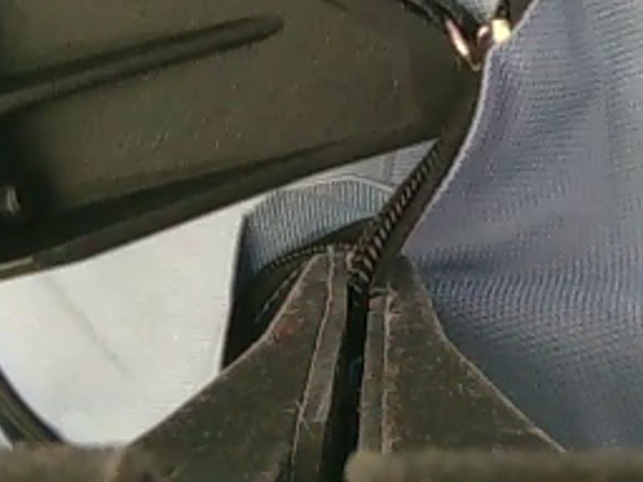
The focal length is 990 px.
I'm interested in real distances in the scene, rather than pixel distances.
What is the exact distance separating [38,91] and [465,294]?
0.285ft

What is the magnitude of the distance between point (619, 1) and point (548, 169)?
32 mm

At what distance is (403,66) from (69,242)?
54 millimetres

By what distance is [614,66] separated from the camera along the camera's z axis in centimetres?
16.3

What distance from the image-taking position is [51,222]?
0.145 meters

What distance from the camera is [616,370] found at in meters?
0.170

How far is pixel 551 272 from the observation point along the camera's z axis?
0.177m

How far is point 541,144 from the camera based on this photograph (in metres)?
0.171

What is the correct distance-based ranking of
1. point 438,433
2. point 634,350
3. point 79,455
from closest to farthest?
point 79,455
point 438,433
point 634,350

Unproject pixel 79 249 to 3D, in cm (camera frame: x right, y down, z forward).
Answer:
(-3.3, 0.1, 14.1)

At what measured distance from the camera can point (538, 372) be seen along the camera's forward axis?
17.9 cm

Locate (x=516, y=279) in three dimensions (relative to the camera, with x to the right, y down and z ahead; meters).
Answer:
(0.036, 0.007, 0.181)

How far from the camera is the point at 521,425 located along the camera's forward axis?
8.2 centimetres

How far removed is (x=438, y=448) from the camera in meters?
0.079

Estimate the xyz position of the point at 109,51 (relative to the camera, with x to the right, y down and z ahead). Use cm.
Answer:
(-3.0, -2.7, 14.0)

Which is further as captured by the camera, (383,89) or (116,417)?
(116,417)

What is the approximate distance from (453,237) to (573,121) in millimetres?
30

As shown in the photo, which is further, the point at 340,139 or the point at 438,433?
the point at 340,139

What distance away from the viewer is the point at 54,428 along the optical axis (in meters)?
0.342

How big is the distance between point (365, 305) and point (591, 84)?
0.070 metres

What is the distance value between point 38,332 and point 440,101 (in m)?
0.225

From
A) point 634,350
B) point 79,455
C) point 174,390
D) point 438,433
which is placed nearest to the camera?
point 79,455

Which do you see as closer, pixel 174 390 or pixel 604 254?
pixel 604 254
